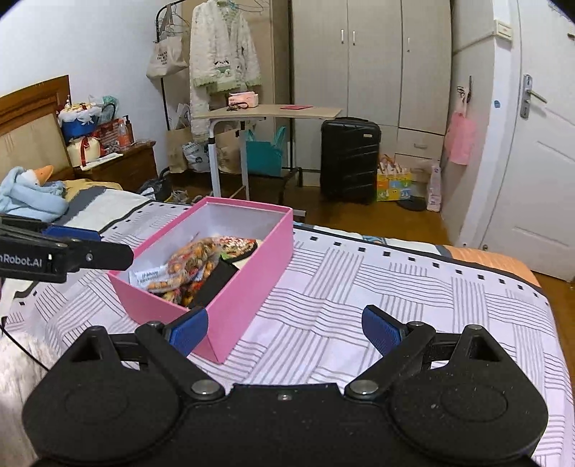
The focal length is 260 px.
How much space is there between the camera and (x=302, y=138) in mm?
1691

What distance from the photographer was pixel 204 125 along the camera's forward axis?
1.403 m

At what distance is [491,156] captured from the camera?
928 mm

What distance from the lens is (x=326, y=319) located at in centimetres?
40.7

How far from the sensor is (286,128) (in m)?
1.678

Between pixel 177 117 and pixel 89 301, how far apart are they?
1.775 m

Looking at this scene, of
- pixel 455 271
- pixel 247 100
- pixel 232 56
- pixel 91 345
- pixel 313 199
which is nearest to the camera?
pixel 91 345

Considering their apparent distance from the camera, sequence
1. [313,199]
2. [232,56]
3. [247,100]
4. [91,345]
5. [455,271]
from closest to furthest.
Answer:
[91,345]
[455,271]
[247,100]
[232,56]
[313,199]

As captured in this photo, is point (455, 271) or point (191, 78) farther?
point (191, 78)

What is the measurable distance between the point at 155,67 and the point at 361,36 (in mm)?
1404

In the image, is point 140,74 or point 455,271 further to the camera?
point 140,74

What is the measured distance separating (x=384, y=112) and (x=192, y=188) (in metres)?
1.448

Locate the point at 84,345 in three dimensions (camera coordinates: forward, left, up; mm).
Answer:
(67, 66, -32)

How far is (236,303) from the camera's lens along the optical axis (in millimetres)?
346

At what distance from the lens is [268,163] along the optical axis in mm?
1627

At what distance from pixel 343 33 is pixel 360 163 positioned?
88.2cm

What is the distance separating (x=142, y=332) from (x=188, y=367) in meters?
0.028

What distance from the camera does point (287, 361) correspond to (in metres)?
0.346

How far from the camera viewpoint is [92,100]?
104.7 centimetres

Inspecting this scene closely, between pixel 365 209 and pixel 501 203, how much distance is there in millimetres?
862

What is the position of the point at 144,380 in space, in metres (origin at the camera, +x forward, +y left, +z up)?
(0.053, 0.034, -0.031)

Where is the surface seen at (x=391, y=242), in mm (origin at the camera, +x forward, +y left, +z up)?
(612, -259, 21)

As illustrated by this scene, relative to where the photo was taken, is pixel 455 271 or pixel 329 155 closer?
pixel 455 271
